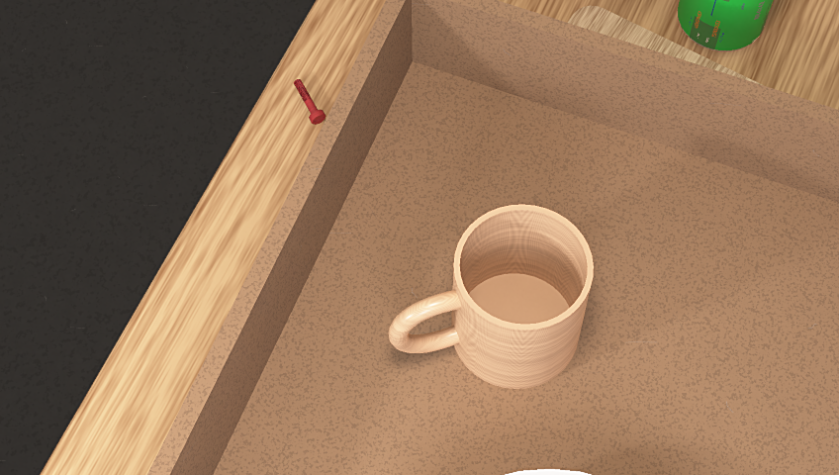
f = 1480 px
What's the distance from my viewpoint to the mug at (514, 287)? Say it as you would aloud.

eight hundred twelve millimetres

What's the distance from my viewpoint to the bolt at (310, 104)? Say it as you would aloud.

eight hundred sixty-eight millimetres

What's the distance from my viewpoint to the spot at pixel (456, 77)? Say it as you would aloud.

eight hundred eighty millimetres

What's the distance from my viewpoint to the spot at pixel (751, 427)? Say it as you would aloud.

seven hundred seventy-nine millimetres

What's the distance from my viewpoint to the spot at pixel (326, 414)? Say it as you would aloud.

seven hundred eighty-three millimetres

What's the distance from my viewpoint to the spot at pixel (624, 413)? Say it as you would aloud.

seven hundred eighty-three millimetres

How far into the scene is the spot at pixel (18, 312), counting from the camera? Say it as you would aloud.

one thousand five hundred seventy-nine millimetres

